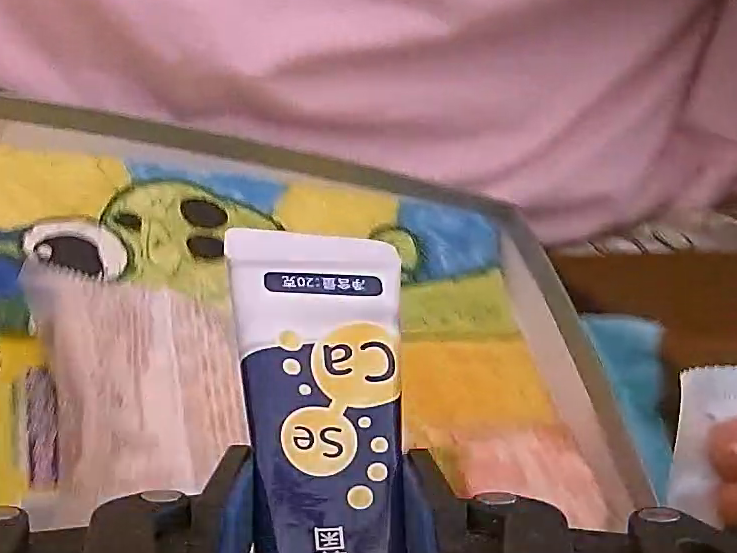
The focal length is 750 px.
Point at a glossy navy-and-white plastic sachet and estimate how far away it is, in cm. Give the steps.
Pixel: (322, 400)
Opposite edges: (253, 454), (403, 445)
Span in the image = √((403 - 253)² + (454 - 445)²) = 150 px
Actual span ≈ 3.1 cm
Depth = focal length · actual span / span in the image = 750 · 3.1 / 150 = 15.5 cm
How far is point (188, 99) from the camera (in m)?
0.380
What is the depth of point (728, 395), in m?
0.183
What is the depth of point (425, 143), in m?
0.440
